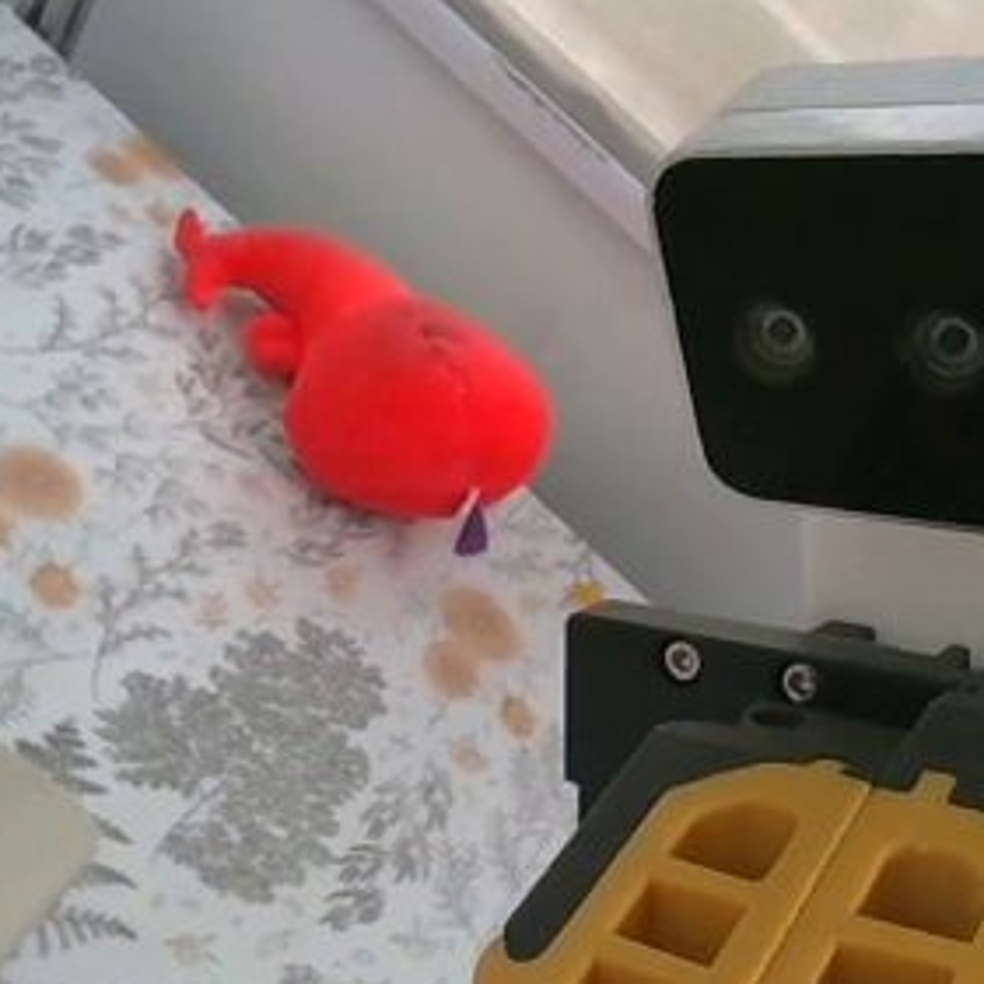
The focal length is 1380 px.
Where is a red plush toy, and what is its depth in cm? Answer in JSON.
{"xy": [411, 411], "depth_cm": 63.3}
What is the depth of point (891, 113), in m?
0.128
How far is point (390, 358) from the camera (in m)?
0.638
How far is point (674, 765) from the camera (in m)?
0.141
